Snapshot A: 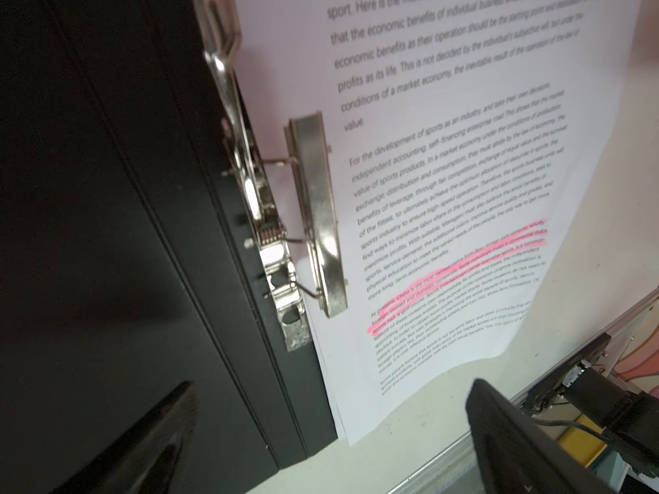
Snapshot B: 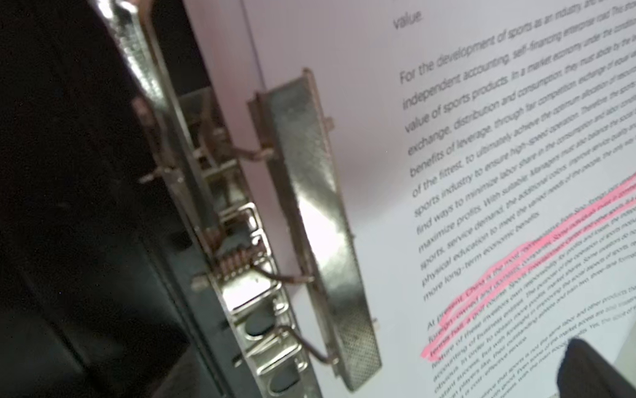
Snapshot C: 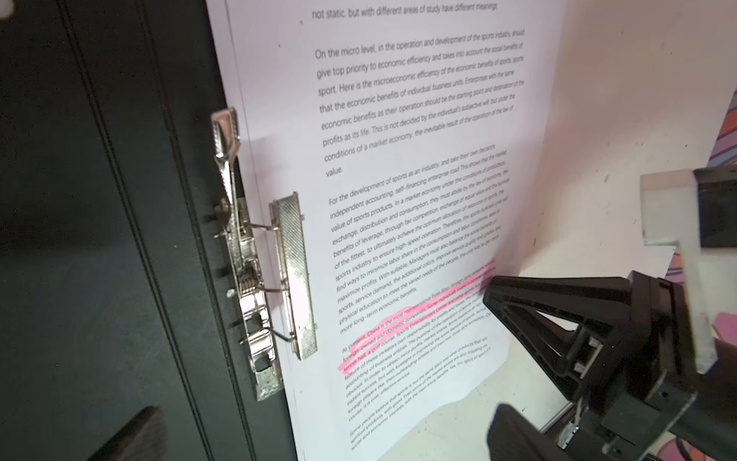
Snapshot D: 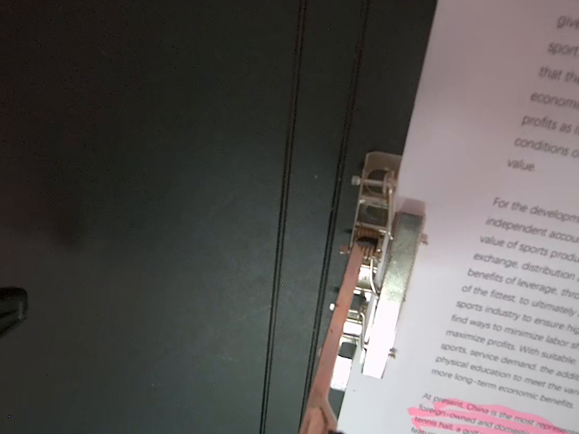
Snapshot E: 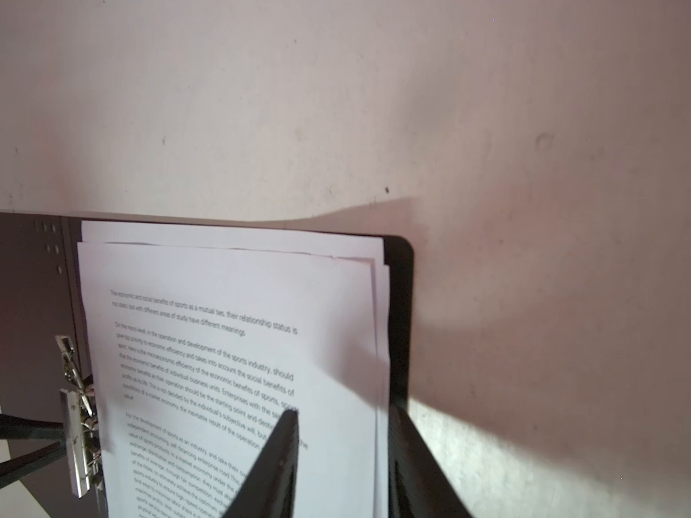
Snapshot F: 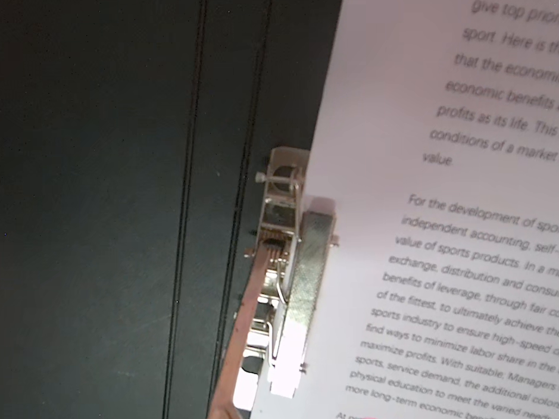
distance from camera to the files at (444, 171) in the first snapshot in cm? 13.8
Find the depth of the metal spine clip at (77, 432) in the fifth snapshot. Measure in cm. 20.5
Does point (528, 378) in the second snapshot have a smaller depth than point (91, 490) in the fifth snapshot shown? yes
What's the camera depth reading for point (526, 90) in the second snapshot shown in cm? 12.5
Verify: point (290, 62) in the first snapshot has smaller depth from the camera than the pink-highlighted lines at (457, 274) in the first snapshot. yes
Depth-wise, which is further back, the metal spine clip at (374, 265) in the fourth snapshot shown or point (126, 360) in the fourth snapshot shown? point (126, 360) in the fourth snapshot shown
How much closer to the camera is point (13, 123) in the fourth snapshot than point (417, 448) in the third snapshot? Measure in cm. 14.8
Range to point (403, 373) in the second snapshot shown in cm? 15.8
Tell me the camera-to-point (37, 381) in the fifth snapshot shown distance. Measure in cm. 28.9
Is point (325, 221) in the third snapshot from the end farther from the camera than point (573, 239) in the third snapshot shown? no
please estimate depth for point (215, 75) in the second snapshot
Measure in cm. 8.4
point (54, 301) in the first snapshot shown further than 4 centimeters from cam yes
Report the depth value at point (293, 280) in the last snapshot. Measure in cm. 14.6
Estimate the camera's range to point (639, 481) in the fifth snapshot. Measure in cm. 7.9
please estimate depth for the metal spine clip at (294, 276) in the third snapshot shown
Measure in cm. 15.6
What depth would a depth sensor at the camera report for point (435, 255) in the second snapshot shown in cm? 13.9
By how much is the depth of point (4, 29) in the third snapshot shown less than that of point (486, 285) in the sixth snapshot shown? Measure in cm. 6.7
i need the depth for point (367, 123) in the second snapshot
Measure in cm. 10.5
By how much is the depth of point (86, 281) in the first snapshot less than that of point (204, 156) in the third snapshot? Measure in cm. 3.5
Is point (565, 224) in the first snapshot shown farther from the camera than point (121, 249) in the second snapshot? yes
